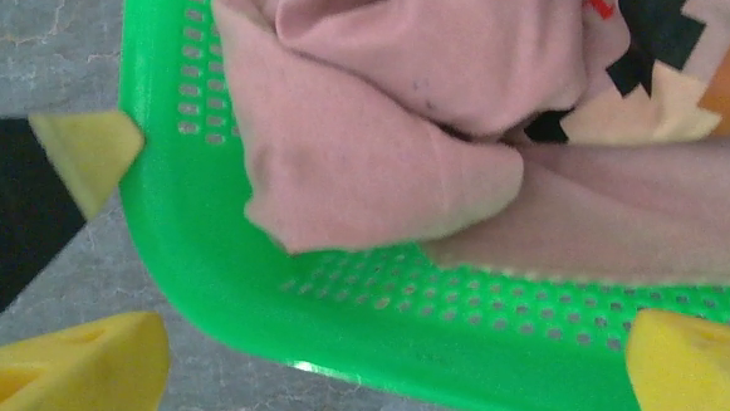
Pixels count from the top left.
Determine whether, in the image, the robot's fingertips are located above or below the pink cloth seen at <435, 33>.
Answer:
below
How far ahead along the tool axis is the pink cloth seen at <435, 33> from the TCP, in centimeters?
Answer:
8 cm
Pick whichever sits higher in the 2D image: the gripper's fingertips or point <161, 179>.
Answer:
point <161, 179>
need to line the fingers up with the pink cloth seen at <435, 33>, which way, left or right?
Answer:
right
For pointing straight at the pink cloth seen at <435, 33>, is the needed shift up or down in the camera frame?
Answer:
up
